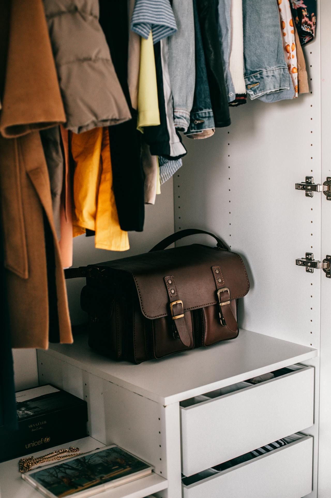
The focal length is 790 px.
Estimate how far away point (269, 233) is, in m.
1.818
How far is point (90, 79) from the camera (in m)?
1.283
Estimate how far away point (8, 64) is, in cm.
124.2
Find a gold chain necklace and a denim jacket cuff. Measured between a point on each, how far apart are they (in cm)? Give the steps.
Gold chain necklace: at (46, 458), depth ≈ 161.4 cm
Denim jacket cuff: at (268, 81), depth ≈ 159.6 cm
Difference across the image ≈ 89.0 cm
Depth difference = 161.4 - 159.6 = 1.8 cm
Distance = sqrt(difference across the image^2 + depth difference^2) = sqrt(89.0^2 + 1.8^2) = 89.0 cm
